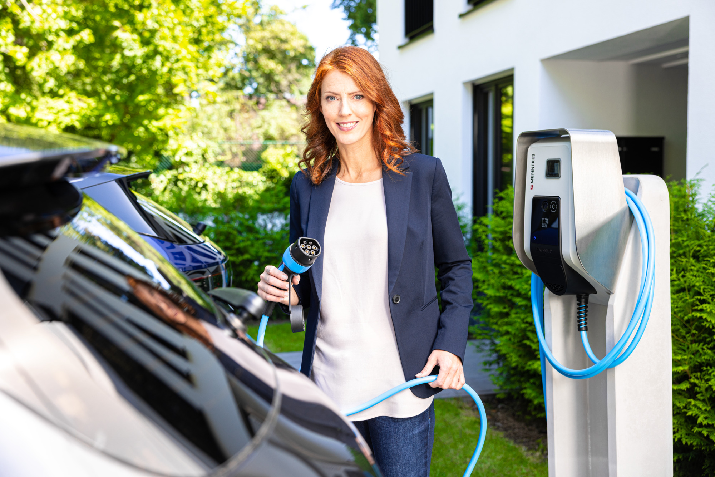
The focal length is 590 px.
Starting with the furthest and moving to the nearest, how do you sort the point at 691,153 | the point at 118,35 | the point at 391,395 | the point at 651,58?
the point at 118,35 > the point at 651,58 > the point at 691,153 > the point at 391,395

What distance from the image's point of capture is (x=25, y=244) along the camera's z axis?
3.33 feet

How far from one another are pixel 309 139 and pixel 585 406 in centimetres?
151

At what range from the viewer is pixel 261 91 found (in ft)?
93.2

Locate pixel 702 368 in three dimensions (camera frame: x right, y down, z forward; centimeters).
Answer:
(162, 61, 279)

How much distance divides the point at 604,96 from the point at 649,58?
584 millimetres

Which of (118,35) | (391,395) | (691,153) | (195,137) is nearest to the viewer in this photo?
(391,395)

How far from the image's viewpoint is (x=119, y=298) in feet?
3.62

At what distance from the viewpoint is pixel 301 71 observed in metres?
27.7

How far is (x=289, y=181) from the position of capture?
1230 cm

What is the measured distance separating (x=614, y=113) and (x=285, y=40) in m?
21.3

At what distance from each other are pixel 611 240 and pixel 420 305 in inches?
28.0

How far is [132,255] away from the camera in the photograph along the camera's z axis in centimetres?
132

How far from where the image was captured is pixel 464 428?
4.11 meters

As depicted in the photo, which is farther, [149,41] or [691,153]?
[149,41]

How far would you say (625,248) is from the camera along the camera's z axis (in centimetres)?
210

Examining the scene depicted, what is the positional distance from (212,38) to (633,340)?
8342 mm

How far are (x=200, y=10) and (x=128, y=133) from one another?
201 centimetres

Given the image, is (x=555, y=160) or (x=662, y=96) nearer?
(x=555, y=160)

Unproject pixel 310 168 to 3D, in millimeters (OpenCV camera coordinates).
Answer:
(-174, -256, 2189)

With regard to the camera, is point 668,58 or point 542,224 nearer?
point 542,224

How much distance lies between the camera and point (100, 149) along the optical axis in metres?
1.01

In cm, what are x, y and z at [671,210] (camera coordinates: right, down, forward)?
(168, -15, 317)
